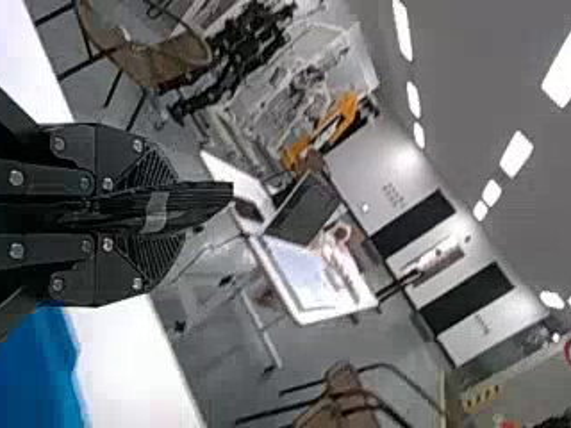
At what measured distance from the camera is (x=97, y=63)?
2830mm

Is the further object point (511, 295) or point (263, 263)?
point (511, 295)

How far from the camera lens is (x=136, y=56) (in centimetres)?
206.6

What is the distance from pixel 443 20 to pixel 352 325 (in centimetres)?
350.3

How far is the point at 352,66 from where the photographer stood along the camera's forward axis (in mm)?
7027

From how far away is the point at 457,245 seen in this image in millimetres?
8496

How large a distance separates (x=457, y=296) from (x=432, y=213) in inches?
78.53

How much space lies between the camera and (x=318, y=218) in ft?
4.329

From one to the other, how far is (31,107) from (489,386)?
802.5 cm

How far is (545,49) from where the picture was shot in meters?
2.898

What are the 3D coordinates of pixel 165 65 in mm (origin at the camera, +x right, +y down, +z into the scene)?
(-638, -795, 2089)

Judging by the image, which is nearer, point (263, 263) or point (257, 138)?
point (263, 263)

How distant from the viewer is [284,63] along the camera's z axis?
5050 millimetres

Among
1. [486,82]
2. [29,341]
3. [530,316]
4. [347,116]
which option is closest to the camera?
[29,341]

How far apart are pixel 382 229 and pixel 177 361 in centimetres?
767.2

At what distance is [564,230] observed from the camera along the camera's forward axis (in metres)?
4.766

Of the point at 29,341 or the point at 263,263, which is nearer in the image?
the point at 29,341

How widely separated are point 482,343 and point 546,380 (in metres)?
2.230

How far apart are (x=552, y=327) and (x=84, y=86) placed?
31.849 feet

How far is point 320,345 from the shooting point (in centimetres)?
310.1

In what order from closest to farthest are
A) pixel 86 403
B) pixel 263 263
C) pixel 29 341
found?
pixel 29 341, pixel 86 403, pixel 263 263

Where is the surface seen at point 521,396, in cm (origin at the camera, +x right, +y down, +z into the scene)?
(404.9, 313.6, 638.3)

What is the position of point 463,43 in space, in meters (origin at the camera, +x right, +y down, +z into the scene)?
(1.928, -1.852, 4.073)
